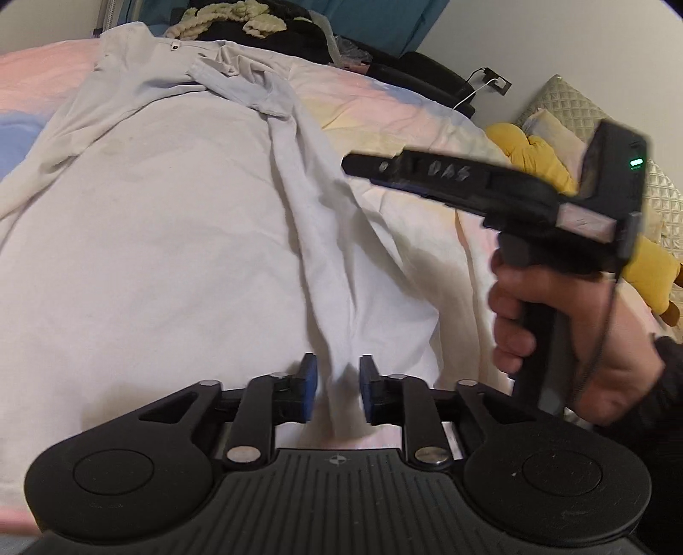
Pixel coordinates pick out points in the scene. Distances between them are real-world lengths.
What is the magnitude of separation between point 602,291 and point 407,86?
1.297 metres

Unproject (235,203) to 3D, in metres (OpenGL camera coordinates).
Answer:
(-0.081, 0.065, -0.240)

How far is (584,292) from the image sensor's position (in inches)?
5.11

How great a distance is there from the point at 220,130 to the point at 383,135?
29.7 centimetres

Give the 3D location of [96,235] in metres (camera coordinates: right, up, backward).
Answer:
(-0.157, 0.033, -0.163)

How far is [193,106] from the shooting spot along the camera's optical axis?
30.9cm

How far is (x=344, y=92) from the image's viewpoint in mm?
560

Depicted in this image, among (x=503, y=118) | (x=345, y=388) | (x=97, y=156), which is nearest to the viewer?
(x=345, y=388)

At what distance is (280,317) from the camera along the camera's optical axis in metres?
0.191

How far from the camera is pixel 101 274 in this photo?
0.152m

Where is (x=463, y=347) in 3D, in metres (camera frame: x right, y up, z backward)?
(0.110, -0.053, -0.259)

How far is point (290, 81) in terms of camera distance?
51.7cm

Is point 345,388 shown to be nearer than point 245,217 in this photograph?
Yes

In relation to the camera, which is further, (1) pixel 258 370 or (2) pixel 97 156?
(2) pixel 97 156

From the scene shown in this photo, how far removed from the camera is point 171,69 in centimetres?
36.2

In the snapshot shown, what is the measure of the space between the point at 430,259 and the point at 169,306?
24.9cm

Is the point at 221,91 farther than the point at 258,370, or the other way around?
the point at 221,91

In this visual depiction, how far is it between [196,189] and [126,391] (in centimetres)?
16.5

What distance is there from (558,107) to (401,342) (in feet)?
4.806

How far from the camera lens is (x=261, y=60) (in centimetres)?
43.2

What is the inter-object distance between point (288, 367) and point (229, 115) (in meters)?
0.311

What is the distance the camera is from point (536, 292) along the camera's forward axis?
15.1 cm

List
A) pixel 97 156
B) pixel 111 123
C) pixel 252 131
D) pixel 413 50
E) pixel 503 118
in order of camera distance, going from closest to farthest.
1. pixel 97 156
2. pixel 111 123
3. pixel 252 131
4. pixel 503 118
5. pixel 413 50
